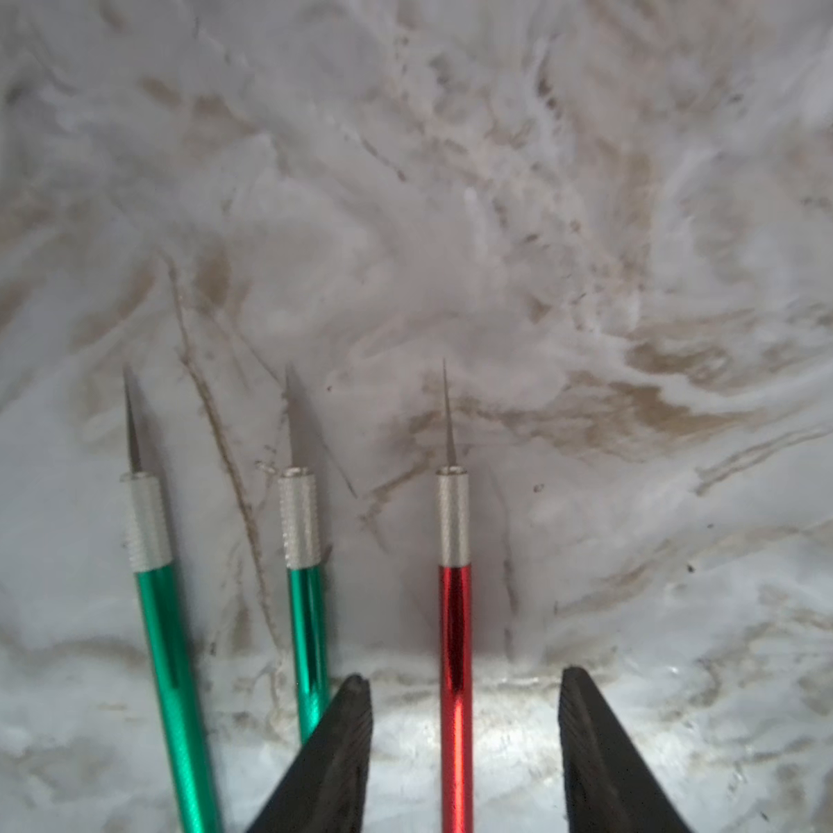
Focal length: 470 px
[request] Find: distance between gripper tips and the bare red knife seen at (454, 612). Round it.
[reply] About 2 centimeters
